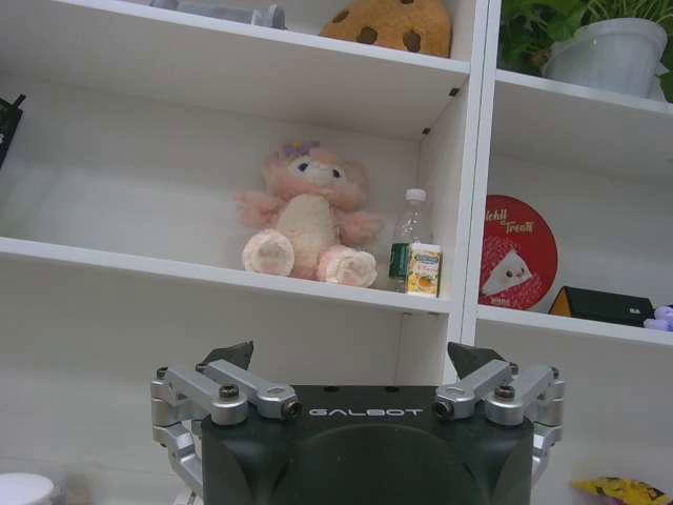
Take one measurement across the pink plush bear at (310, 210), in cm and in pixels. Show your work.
Physical size: about 23.7 cm
Endpoints: (237, 201), (380, 219)
Apparent size = sqrt((380 - 237)^2 + (219 - 201)^2) = 144 px
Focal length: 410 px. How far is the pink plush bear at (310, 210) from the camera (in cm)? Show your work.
Depth = focal length * physical size / apparent size = 410 * 23.7 / 144 = 67.5 cm
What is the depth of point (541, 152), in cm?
79.1
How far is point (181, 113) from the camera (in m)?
0.79
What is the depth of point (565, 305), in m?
0.72
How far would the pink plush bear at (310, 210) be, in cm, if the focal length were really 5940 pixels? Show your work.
Depth = focal length * physical size / apparent size = 5940 * 23.7 / 144 = 977.6 cm
